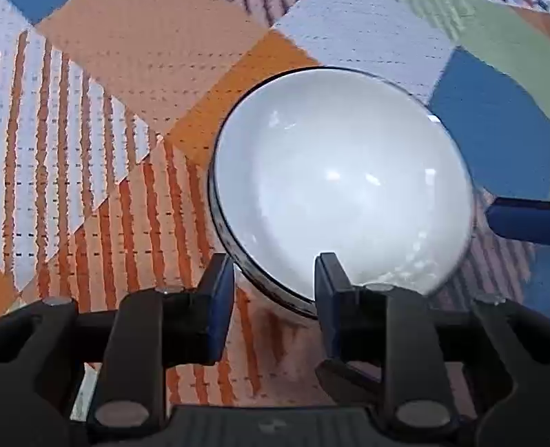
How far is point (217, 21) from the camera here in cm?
33.7

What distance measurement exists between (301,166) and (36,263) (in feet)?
0.459

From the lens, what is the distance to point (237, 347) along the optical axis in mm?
254

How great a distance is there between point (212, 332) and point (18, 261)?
0.574 ft

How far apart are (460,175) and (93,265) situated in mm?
182

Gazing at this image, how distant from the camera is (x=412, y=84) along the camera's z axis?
36.4 cm

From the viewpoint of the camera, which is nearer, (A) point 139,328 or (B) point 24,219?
(A) point 139,328

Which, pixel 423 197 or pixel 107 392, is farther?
pixel 423 197

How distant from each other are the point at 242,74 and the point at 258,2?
0.240 ft

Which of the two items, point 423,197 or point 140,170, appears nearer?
point 423,197

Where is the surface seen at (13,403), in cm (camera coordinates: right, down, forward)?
(-3.6, 2.6, 6.2)

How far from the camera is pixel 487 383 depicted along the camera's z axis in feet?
0.270

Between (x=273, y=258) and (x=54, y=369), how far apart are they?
0.123m

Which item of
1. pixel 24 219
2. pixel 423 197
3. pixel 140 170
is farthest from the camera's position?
pixel 140 170

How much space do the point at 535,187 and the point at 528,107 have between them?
0.082m

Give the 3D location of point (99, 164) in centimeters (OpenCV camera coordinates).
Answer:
(-9.6, -3.1, 27.1)

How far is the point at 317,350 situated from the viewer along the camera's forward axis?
264 mm

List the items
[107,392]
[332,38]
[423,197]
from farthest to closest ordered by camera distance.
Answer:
[332,38], [423,197], [107,392]

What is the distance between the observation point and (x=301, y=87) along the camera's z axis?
0.227 m

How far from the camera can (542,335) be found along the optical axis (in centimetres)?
8.4

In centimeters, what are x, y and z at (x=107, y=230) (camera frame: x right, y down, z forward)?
(-8.6, 0.5, 25.9)

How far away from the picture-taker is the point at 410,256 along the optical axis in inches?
8.07

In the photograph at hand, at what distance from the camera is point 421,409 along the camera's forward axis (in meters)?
0.066
